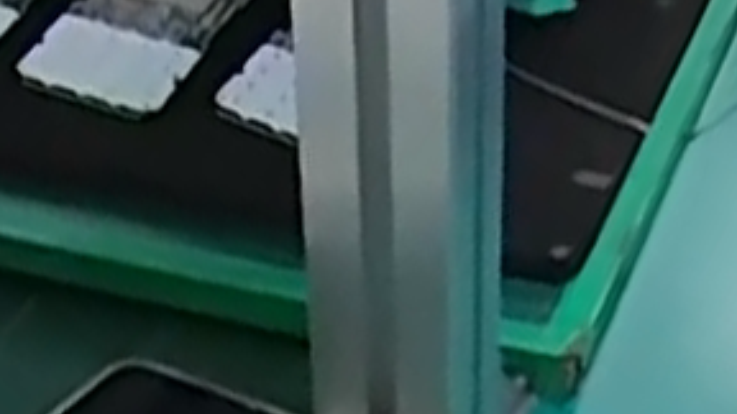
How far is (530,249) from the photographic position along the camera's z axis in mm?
534

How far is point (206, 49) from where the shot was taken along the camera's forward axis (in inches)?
24.20

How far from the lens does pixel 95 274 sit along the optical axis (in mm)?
555

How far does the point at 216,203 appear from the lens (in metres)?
0.563

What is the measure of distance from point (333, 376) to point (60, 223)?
0.560ft

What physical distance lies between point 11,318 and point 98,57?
0.113 metres

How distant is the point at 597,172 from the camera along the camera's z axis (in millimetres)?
567

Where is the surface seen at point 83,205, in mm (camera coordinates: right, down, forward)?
(-98, -1, 572)

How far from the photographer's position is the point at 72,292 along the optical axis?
1.828 feet

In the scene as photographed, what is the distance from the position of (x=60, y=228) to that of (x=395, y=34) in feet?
0.746

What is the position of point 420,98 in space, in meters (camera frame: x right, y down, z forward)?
(0.012, -0.025, 0.377)

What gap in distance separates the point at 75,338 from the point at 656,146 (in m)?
0.220

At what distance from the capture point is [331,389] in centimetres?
43.1

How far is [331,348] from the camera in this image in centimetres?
42.5

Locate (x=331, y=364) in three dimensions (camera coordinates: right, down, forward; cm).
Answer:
(-0.9, 4.1, 42.8)

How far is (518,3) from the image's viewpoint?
0.639 metres

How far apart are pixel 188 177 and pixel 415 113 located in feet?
0.685

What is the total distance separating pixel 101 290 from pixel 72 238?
2.1 cm
